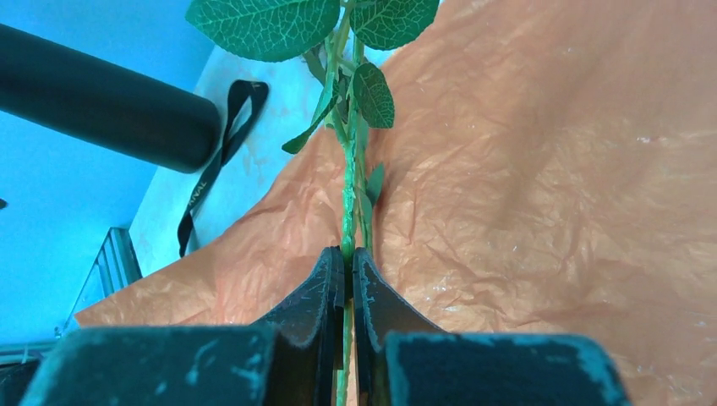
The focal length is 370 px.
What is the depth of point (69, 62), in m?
0.344
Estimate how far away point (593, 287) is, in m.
0.177
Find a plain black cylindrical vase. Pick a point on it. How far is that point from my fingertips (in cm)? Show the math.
Where the fingertips would meet: at (348, 256), depth ~ 14.9 cm
Plain black cylindrical vase: at (68, 90), depth ~ 34.1 cm
Forward = object depth - fingertip depth = 34.1 - 14.9 = 19.2 cm
Right of the fingertips ~ -27.1 cm
Down from the fingertips ~ -12.9 cm
Total distance = sqrt(forward**2 + right**2 + down**2) = sqrt(19.2**2 + (-27.1)**2 + (-12.9)**2) = 35.6 cm
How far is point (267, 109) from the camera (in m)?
0.396
